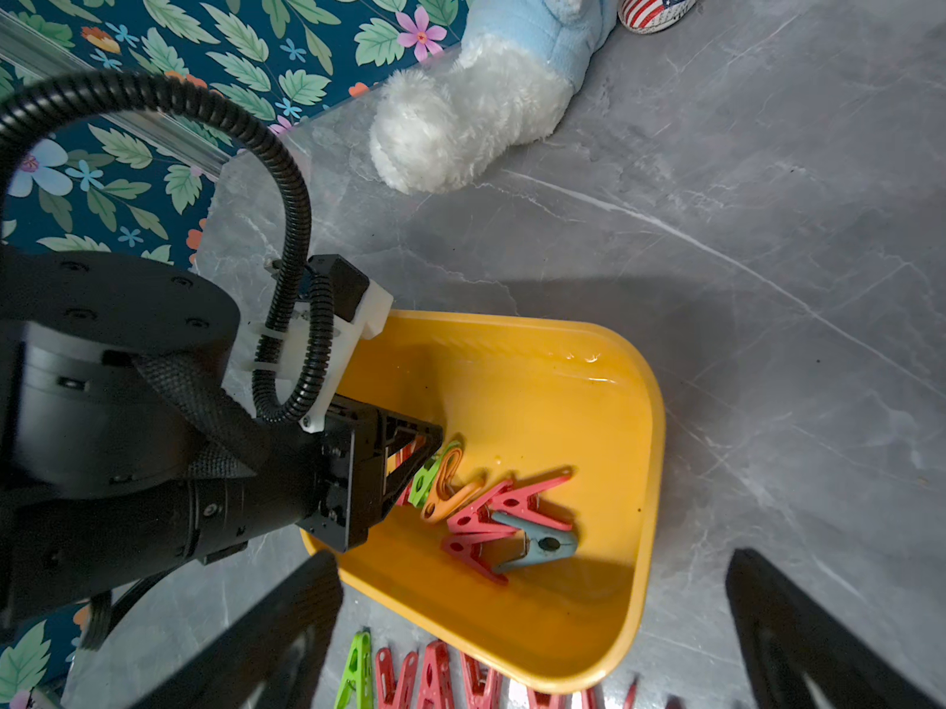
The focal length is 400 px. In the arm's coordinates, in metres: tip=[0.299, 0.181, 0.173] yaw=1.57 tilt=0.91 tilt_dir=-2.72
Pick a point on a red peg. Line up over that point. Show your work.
Red peg: pixel (488, 685)
Where the gripper would land: (653, 531)
Offset right in the image: about -0.104 m
Offset up in the image: about -0.083 m
Image right, in the arm's axes = (cos(yaw), sin(yaw)) = (cos(1.57), sin(1.57)) = (0.001, 1.000)
Image up, in the arm's axes = (-sin(yaw), cos(yaw)) = (-1.000, 0.001)
Move = offset right * image right + offset up * image up = -0.104 * (0.001, 1.000) + (-0.083) * (-1.000, 0.001) = (0.083, -0.104) m
Target = tip + move = (0.299, 0.181) + (0.083, -0.104) = (0.382, 0.077) m
Length of the move = sqrt(0.083^2 + (-0.104)^2) = 0.133 m
Already lined up (within 0.02 m)? 0.133 >= 0.02, so no
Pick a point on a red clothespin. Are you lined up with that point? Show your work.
Red clothespin: pixel (515, 503)
Where the gripper would land: (653, 531)
Offset right in the image: about -0.086 m
Offset up in the image: about 0.014 m
Image right, in the arm's axes = (cos(yaw), sin(yaw)) = (cos(1.57), sin(1.57)) = (0.001, 1.000)
Image up, in the arm's axes = (-sin(yaw), cos(yaw)) = (-1.000, 0.001)
Move = offset right * image right + offset up * image up = -0.086 * (0.001, 1.000) + 0.014 * (-1.000, 0.001) = (-0.014, -0.086) m
Target = tip + move = (0.299, 0.181) + (-0.014, -0.086) = (0.285, 0.095) m
Length of the move = sqrt((-0.014)^2 + (-0.086)^2) = 0.087 m
Lined up (within 0.02 m)? 0.087 >= 0.02, so no
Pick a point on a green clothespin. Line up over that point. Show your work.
Green clothespin: pixel (358, 668)
Where the gripper would land: (653, 531)
Offset right in the image: about -0.215 m
Offset up in the image: about -0.092 m
Image right, in the arm's axes = (cos(yaw), sin(yaw)) = (cos(1.57), sin(1.57)) = (0.001, 1.000)
Image up, in the arm's axes = (-sin(yaw), cos(yaw)) = (-1.000, 0.001)
Move = offset right * image right + offset up * image up = -0.215 * (0.001, 1.000) + (-0.092) * (-1.000, 0.001) = (0.092, -0.215) m
Target = tip + move = (0.299, 0.181) + (0.092, -0.215) = (0.391, -0.034) m
Length of the move = sqrt(0.092^2 + (-0.215)^2) = 0.234 m
Already lined up (within 0.02 m)? 0.234 >= 0.02, so no
